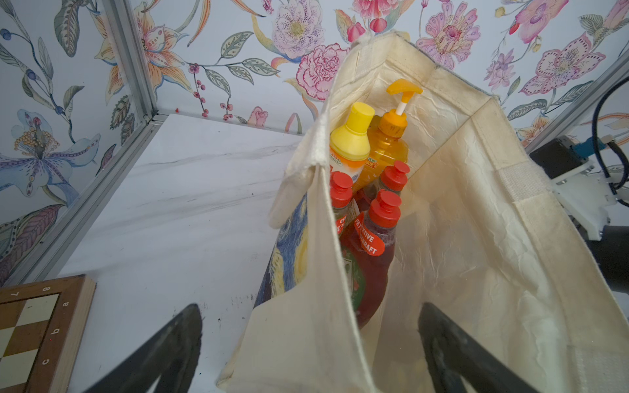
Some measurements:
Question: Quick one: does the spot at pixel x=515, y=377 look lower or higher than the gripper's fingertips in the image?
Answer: Lower.

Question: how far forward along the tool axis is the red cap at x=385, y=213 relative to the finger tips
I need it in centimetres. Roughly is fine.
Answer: About 12 cm.

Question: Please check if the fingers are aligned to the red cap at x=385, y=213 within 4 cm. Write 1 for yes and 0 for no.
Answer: 0

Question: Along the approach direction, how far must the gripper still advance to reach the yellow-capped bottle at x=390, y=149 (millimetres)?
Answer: About 237 mm.

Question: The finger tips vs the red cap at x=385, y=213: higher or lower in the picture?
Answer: Lower.

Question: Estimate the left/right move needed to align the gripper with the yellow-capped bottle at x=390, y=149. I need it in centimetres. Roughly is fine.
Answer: Right 11 cm.

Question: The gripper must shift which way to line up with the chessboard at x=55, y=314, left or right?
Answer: Left.

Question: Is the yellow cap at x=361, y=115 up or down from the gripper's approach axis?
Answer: Up.

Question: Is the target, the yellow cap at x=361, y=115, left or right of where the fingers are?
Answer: Right.

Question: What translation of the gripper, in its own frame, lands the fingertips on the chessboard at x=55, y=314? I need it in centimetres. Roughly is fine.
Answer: Left 27 cm; down 13 cm; forward 9 cm.

